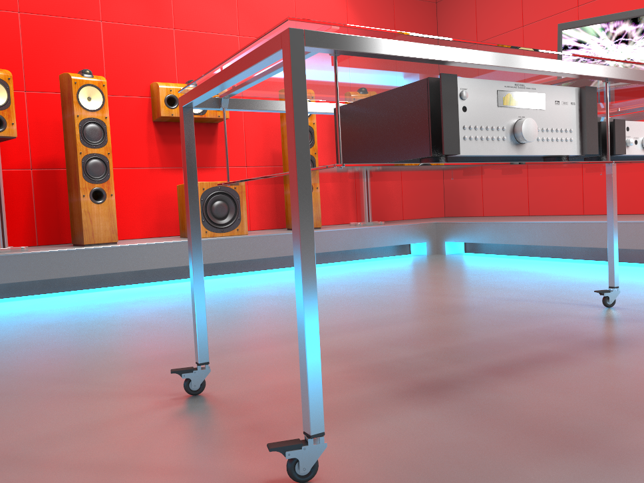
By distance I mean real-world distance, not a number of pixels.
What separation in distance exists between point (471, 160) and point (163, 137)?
3.42 meters

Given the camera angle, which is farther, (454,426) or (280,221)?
(280,221)

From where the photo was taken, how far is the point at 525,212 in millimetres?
4763

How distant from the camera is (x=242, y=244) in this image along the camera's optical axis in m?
3.74

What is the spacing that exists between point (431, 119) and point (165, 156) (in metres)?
3.49

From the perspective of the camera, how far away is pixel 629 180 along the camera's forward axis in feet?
13.0

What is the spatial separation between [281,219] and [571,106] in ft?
11.9

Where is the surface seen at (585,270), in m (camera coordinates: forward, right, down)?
(3.15, 1.41, 0.16)

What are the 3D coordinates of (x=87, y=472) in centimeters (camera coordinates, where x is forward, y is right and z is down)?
(98, -39, 38)

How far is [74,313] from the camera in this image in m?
2.63

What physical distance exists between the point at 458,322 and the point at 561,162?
36.9 inches

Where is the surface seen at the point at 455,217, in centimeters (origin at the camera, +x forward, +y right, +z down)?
(545, 123, -22)

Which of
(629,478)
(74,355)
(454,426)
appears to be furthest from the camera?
(74,355)

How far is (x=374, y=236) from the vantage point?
424cm

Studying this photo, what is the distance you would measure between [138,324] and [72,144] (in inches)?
66.8

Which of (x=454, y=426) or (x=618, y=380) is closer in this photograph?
(x=454, y=426)

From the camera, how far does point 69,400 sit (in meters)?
1.37

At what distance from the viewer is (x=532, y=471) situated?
0.89 m

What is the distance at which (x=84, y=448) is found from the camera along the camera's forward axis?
42.3 inches

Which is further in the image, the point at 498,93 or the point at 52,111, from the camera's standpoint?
the point at 52,111

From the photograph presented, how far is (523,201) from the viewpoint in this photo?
4.77m

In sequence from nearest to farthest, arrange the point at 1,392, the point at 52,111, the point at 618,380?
the point at 618,380
the point at 1,392
the point at 52,111

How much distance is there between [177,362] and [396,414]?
0.74 metres
